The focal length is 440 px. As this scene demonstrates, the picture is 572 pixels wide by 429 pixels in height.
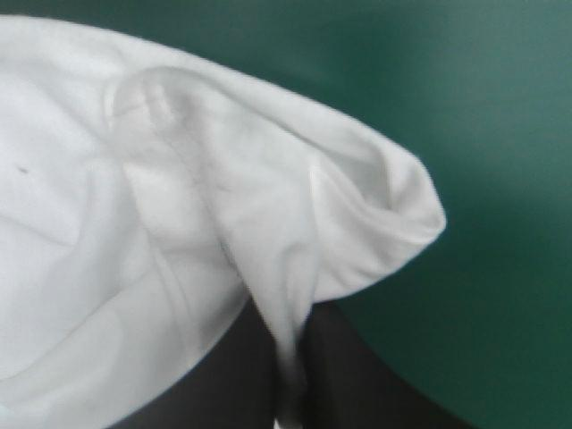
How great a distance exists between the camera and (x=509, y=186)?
0.109 metres

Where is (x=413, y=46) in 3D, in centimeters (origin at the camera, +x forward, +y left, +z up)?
(10.0, -2.9, 3.3)

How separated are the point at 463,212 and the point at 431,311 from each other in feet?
0.103

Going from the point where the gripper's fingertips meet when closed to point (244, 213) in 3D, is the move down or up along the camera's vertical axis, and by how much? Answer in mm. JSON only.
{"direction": "up", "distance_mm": 27}

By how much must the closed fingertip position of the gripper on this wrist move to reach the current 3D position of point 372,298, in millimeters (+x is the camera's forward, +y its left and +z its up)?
(5, -24, 2)

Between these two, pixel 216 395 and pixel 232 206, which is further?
pixel 232 206

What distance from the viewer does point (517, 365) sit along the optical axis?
0.127 metres

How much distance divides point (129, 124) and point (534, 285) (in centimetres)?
11.5

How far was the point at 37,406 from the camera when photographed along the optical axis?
136 millimetres

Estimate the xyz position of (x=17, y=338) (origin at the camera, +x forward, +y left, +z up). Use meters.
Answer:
(0.133, 0.080, -0.043)

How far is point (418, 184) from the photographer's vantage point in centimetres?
11.0

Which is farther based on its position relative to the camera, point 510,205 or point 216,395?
point 510,205

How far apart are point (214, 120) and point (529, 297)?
0.095 m

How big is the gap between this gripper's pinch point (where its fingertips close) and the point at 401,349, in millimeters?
37

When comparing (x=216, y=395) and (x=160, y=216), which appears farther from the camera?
(x=160, y=216)

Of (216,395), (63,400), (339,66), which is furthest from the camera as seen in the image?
(63,400)

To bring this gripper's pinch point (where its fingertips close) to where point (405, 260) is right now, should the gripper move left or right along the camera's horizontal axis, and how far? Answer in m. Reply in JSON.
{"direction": "right", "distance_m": 0.030}

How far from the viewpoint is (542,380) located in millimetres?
127

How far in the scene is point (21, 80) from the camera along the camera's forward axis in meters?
0.117

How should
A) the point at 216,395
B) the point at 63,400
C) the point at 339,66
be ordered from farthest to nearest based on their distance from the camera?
the point at 63,400 > the point at 339,66 > the point at 216,395

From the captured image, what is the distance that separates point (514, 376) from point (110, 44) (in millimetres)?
143

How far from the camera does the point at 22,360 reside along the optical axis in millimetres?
135

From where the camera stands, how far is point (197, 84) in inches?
4.33

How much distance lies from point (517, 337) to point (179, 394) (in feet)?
0.323

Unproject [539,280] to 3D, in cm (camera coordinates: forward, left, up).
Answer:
(11.6, -6.6, -2.3)

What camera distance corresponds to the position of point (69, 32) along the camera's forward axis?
0.112m
